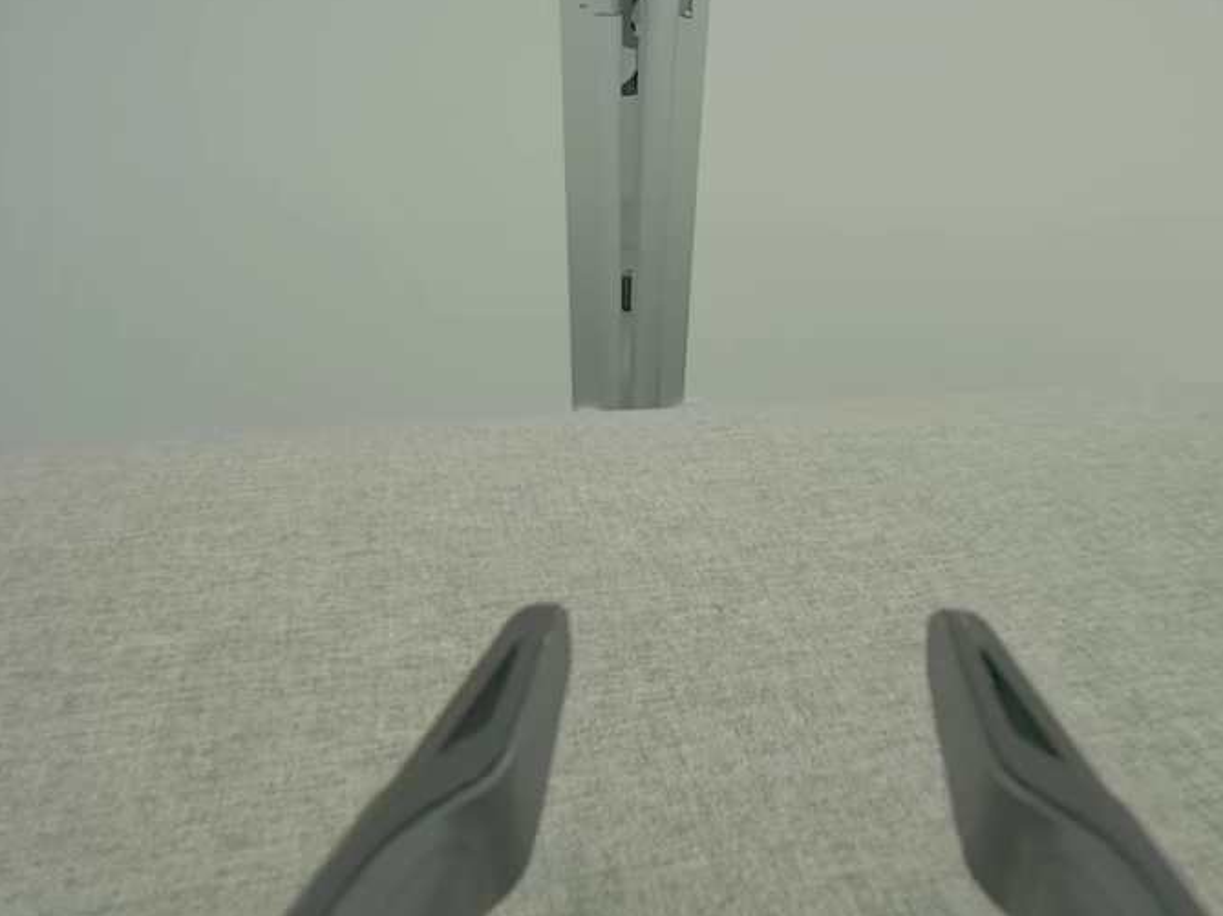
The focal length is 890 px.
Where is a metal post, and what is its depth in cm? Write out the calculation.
Location: (633, 178)
Opposite edges: (565, 184), (697, 184)
Span in the image = 697 - 565 = 132 px
Physical span: about 7.8 cm
Distance = focal length * physical span / span in the image = 890 * 7.8 / 132 = 52.6 cm
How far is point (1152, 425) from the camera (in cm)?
30.4
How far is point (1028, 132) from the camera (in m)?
0.573
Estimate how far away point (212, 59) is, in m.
0.434
